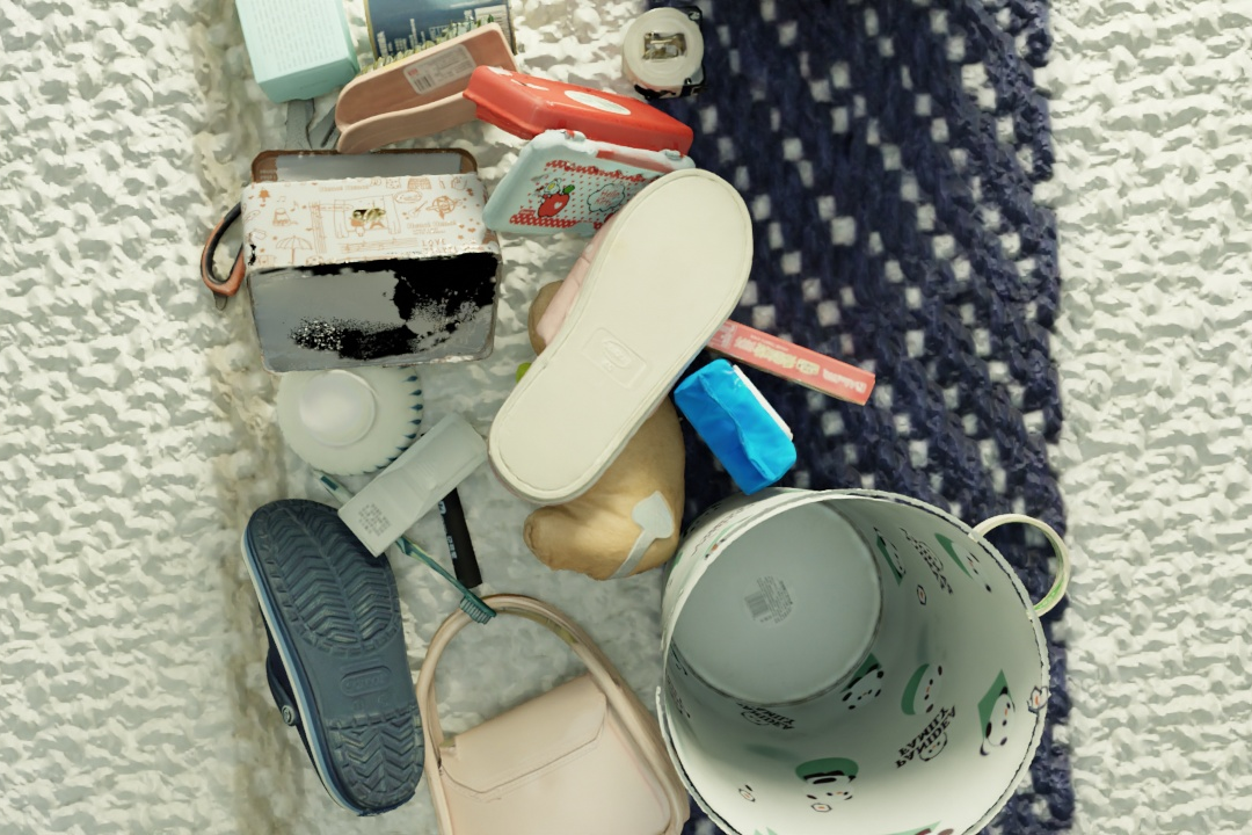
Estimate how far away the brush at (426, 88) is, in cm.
78.6
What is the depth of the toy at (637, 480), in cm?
80.5
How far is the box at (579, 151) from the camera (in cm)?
77.3
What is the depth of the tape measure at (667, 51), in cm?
83.6
